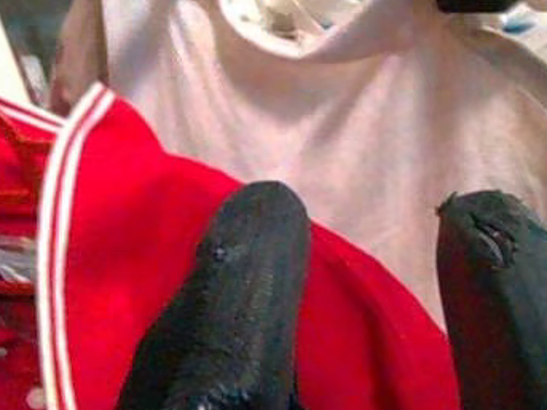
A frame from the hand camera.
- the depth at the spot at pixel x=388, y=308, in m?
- 0.241m
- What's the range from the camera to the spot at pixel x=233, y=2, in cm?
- 33.3cm
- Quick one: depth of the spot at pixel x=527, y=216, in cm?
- 8.1cm
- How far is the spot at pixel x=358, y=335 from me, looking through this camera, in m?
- 0.244m
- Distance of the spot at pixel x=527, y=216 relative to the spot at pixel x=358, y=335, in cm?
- 17.1cm
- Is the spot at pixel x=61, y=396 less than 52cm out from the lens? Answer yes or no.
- Yes
